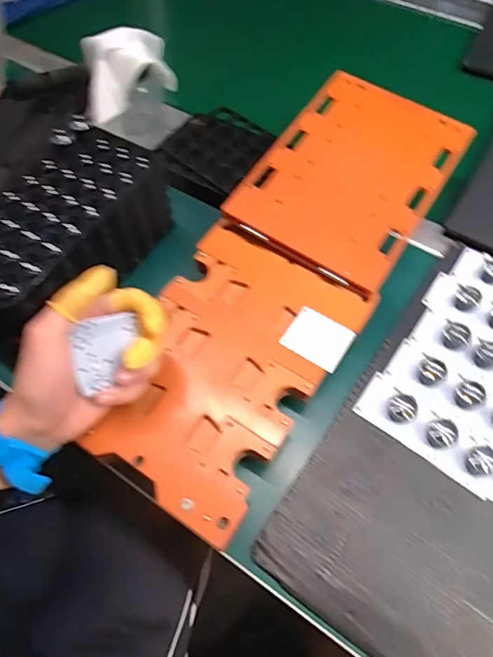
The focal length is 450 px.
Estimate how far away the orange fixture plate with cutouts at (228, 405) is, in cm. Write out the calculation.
Edges: (305, 267), (157, 503)
Real span ≈ 23.7 cm
Apparent span = √((305 - 157)² + (503 - 267)²) = 279 px
Distance from the camera = focal length × real span / apparent span = 450 × 23.7 / 279 = 38.2 cm
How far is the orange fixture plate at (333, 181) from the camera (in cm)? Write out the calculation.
Edges: (396, 95), (296, 255)
Real span ≈ 18.8 cm
Apparent span = √((396 - 296)² + (255 - 95)²) = 189 px
Distance from the camera = focal length × real span / apparent span = 450 × 18.8 / 189 = 44.8 cm
